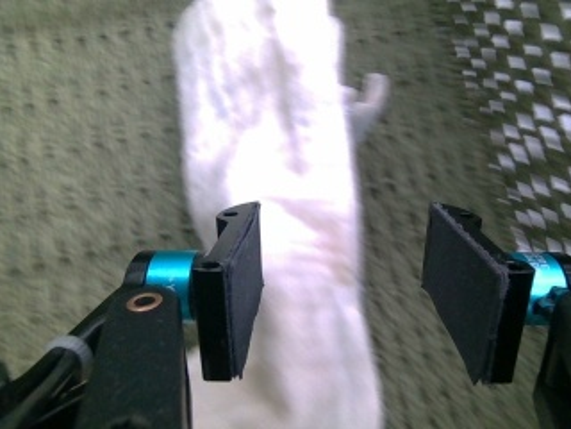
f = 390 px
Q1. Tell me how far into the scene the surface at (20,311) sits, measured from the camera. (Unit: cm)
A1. Maybe 16.6cm.

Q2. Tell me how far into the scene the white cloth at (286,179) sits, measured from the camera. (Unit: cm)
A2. Maybe 16.4cm.

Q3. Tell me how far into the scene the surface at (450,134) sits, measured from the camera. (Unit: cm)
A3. Maybe 18.1cm.

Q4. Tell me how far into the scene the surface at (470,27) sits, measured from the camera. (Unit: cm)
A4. Maybe 17.2cm.

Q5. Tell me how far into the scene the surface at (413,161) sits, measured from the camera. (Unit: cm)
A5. Maybe 17.9cm.

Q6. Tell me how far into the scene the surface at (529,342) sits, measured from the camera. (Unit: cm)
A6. Maybe 16.6cm.

